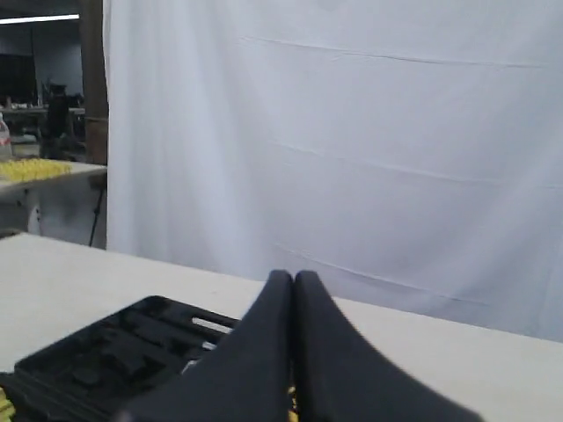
pixel column 525, row 141 depth (inches): 33.4
pixel column 89, row 200 distance to camera (inches): 108.9
toolbox (x, y): column 124, row 347
